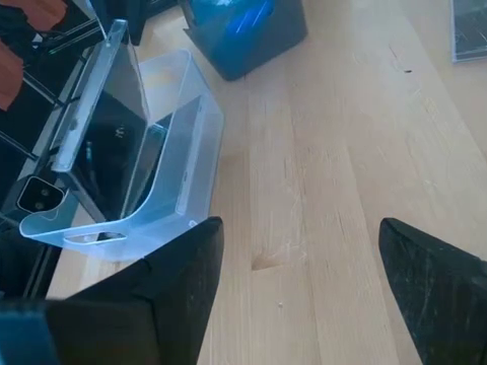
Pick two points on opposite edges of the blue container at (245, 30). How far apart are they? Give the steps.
Physical size ≈ 12.7 cm
Edge pixels: (192, 40), (301, 40)
Size in the image = 301 − 192 = 109 px
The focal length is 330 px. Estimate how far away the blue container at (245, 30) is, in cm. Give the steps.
Depth = focal length × physical size ÷ size in the image = 330 × 12.7 ÷ 109 = 38.4 cm
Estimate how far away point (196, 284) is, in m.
0.078
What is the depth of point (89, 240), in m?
0.249
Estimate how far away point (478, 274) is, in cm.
6.9
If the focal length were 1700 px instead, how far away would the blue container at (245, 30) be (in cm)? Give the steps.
Depth = focal length × physical size ÷ size in the image = 1700 × 12.7 ÷ 109 = 198.1 cm
